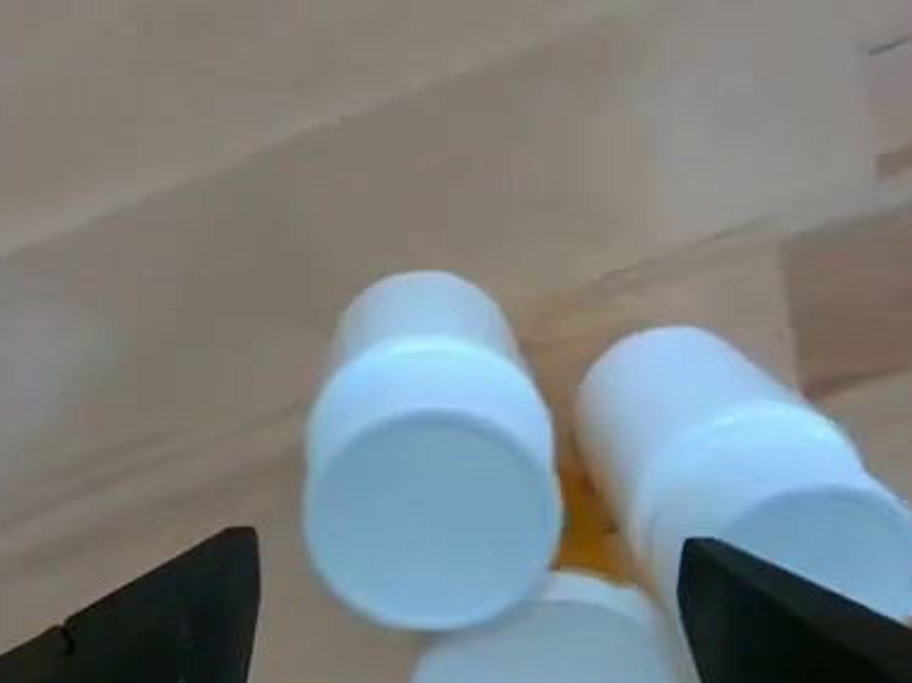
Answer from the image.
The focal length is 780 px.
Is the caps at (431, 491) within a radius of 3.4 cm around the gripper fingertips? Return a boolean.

true

